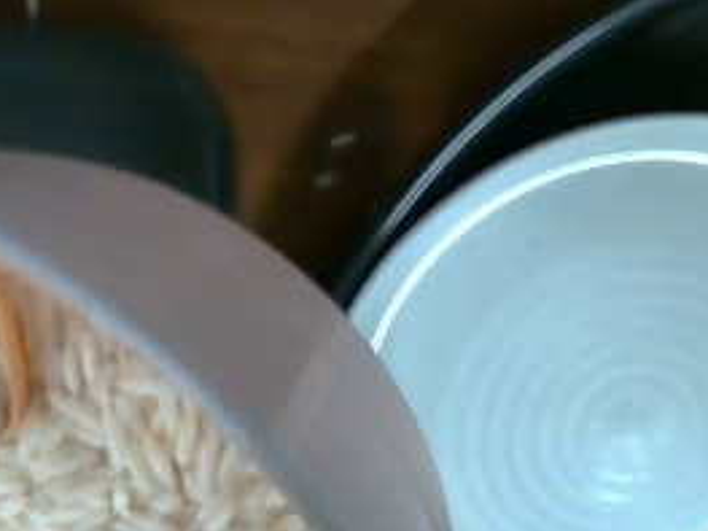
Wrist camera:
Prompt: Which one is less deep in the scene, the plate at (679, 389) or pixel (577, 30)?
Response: Pixel (577, 30), it seems.

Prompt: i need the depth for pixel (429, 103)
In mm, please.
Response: Maybe 226 millimeters.

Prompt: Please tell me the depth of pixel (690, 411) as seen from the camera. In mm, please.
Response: Its depth is about 247 millimeters.

